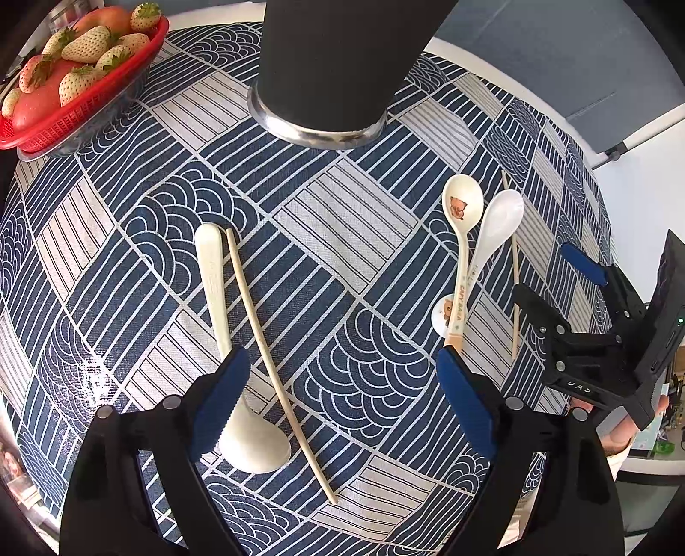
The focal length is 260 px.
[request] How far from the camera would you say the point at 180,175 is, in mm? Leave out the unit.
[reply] 143
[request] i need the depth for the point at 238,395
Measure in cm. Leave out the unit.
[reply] 9
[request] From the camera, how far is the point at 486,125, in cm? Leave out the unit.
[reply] 24
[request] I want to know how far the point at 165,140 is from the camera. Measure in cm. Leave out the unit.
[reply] 14
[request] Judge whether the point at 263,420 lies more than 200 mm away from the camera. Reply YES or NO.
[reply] NO
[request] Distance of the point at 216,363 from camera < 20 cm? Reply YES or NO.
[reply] YES
